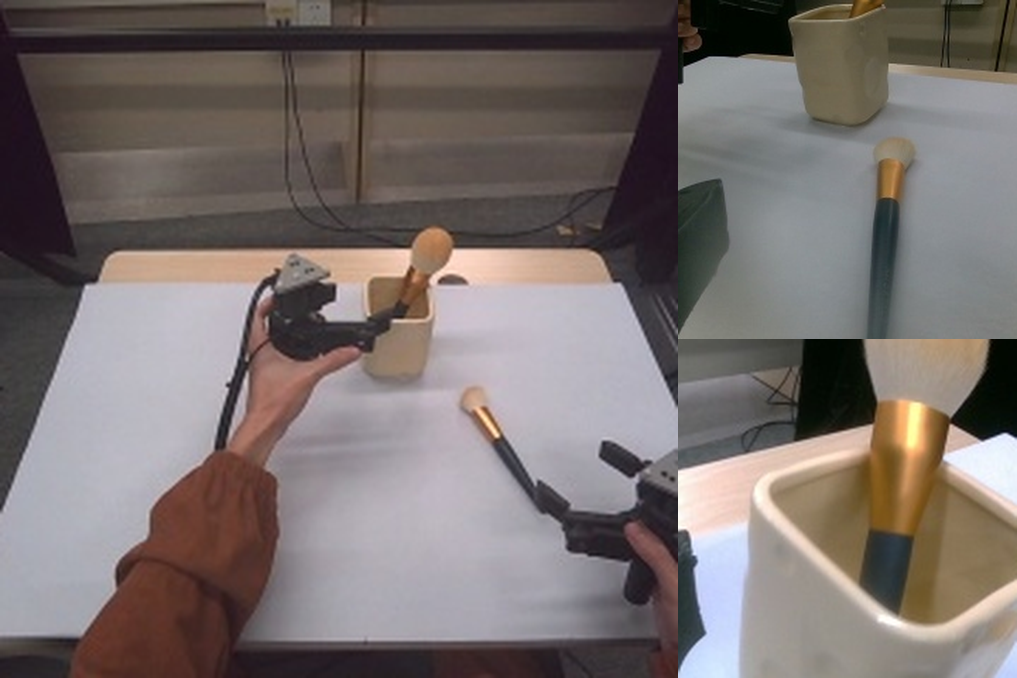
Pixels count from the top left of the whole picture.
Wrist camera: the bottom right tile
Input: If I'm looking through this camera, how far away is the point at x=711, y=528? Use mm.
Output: The camera is separated from the point at x=711, y=528 by 324 millimetres.
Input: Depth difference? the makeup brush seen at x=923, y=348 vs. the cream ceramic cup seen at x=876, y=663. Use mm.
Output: The depth gap between the cream ceramic cup seen at x=876, y=663 and the farther makeup brush seen at x=923, y=348 is 36 millimetres.
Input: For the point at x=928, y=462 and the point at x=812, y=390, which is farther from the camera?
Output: Between the point at x=928, y=462 and the point at x=812, y=390, the one lying at greater depth is the point at x=812, y=390.
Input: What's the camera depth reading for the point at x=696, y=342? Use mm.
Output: The distance between the lens and the point at x=696, y=342 is 1430 millimetres.
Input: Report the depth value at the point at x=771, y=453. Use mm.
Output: Seen from the camera, the point at x=771, y=453 lies at a depth of 423 millimetres.
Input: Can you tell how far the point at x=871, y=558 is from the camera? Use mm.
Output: The distance between the camera and the point at x=871, y=558 comes out to 166 millimetres.
